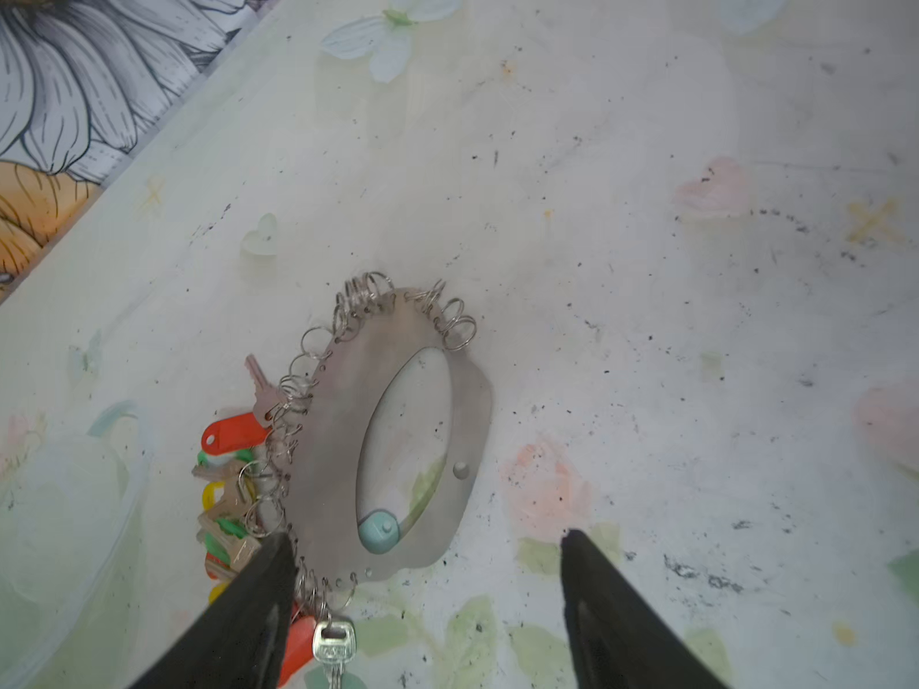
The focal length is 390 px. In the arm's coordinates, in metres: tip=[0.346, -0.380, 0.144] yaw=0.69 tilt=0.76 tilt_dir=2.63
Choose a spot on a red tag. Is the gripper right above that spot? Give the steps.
Red tag: pixel (300, 652)
Spot straight below the gripper: (501, 486)
Offset right in the picture ≈ -0.124 m
Offset up in the picture ≈ -0.092 m
Picture right, in the arm's axes = (cos(yaw), sin(yaw)) = (cos(0.69), sin(0.69)) = (0.771, 0.637)
Picture up, in the arm's axes = (-sin(yaw), cos(yaw)) = (-0.637, 0.771)
Move = offset right * picture right + offset up * picture up = -0.124 * (0.771, 0.637) + (-0.092) * (-0.637, 0.771) = (-0.037, -0.150) m
New position = tip + move = (0.346, -0.380) + (-0.037, -0.150) = (0.309, -0.530) m
Distance to move = sqrt((-0.037)^2 + (-0.150)^2) = 0.154 m
Lined up (within 0.02 m)? 0.154 >= 0.02, so no
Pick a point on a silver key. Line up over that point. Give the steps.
Silver key: pixel (334, 642)
Spot straight below the gripper: (501, 486)
Offset right in the picture ≈ -0.101 m
Offset up in the picture ≈ -0.085 m
Picture right, in the arm's axes = (cos(yaw), sin(yaw)) = (cos(0.69), sin(0.69)) = (0.771, 0.637)
Picture up, in the arm's axes = (-sin(yaw), cos(yaw)) = (-0.637, 0.771)
Move = offset right * picture right + offset up * picture up = -0.101 * (0.771, 0.637) + (-0.085) * (-0.637, 0.771) = (-0.024, -0.130) m
New position = tip + move = (0.346, -0.380) + (-0.024, -0.130) = (0.322, -0.510) m
Distance to move = sqrt((-0.024)^2 + (-0.130)^2) = 0.132 m
Lined up to begin with (within 0.02 m)? 0.132 >= 0.02, so no
